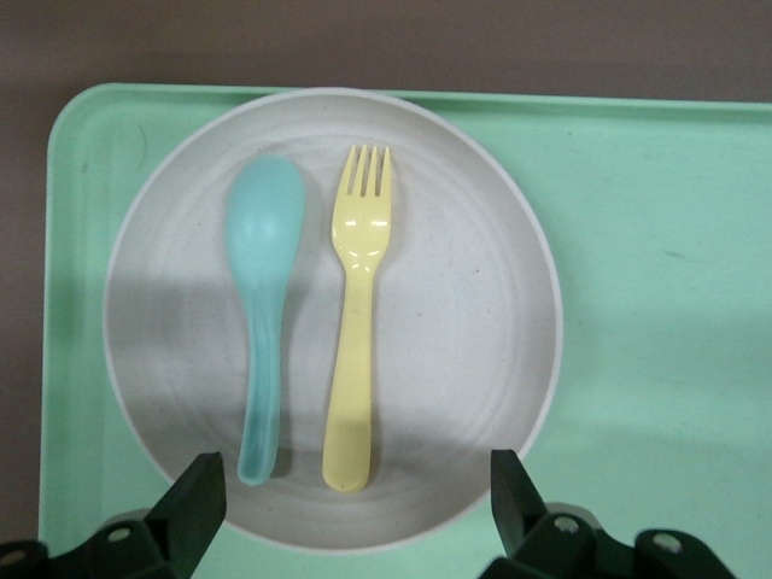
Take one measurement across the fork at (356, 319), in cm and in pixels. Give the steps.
Real size ≈ 15.2 cm
Edge pixels: (350, 491), (364, 146)
Size in pixels = √((364 - 350)² + (491 - 146)²) = 345 px
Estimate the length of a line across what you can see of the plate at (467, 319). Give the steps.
Real size ≈ 18.8 cm
Edge pixels: (147, 183), (511, 448)
Size in pixels = √((511 - 147)² + (448 - 183)²) = 450 px
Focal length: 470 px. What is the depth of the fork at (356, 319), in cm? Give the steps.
Distance from the camera = focal length · real size / size in pixels = 470 · 15.2 / 345 = 20.7 cm
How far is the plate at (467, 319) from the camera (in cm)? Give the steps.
Distance from the camera = focal length · real size / size in pixels = 470 · 18.8 / 450 = 19.6 cm
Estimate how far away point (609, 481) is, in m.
0.211
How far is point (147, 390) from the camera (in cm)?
20.8
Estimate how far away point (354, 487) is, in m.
0.206
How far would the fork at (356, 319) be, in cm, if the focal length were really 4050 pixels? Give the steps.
Distance from the camera = focal length · real size / size in pixels = 4050 · 15.2 / 345 = 178.4 cm
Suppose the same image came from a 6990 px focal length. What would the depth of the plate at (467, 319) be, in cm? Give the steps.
Distance from the camera = focal length · real size / size in pixels = 6990 · 18.8 / 450 = 292.0 cm
